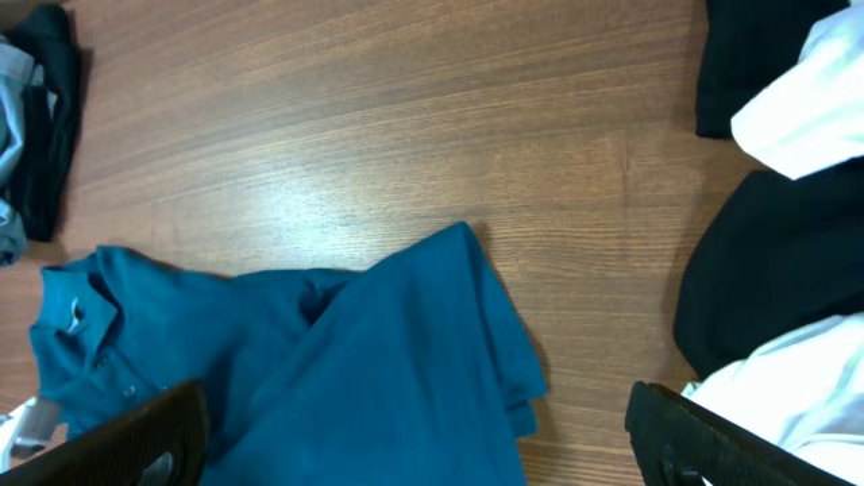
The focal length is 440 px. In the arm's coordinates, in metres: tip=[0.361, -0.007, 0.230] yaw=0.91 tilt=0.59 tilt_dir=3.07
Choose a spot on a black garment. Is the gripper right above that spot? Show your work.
Black garment: pixel (775, 267)
Going straight down, the gripper lands at: (543, 306)
Offset right in the picture ≈ 0.129 m
Offset up in the picture ≈ 0.029 m
Picture right, in the arm's axes = (cos(yaw), sin(yaw)) = (cos(0.91), sin(0.91)) = (0.614, 0.790)
Picture up, in the arm's axes = (-sin(yaw), cos(yaw)) = (-0.790, 0.614)
Move = offset right · picture right + offset up · picture up = 0.129 · (0.614, 0.790) + 0.029 · (-0.790, 0.614) = (0.056, 0.120) m
Target = tip + move = (0.361, -0.007) + (0.056, 0.120) = (0.417, 0.113) m
Distance to move = √(0.056² + 0.120²) = 0.132 m
Lined up (within 0.02 m)? 0.132 ≥ 0.02, so no
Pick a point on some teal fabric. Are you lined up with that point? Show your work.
Teal fabric: pixel (367, 371)
Going straight down, the gripper lands at: (543, 306)
Offset right in the picture ≈ -0.128 m
Offset up in the picture ≈ -0.052 m
Picture right, in the arm's axes = (cos(yaw), sin(yaw)) = (cos(0.91), sin(0.91)) = (0.614, 0.790)
Picture up, in the arm's axes = (-sin(yaw), cos(yaw)) = (-0.790, 0.614)
Move = offset right · picture right + offset up · picture up = -0.128 · (0.614, 0.790) + (-0.052) · (-0.790, 0.614) = (-0.038, -0.133) m
Target = tip + move = (0.361, -0.007) + (-0.038, -0.133) = (0.323, -0.140) m
Distance to move = √((-0.038)² + (-0.133)²) = 0.138 m
Lined up (within 0.02 m)? 0.138 ≥ 0.02, so no
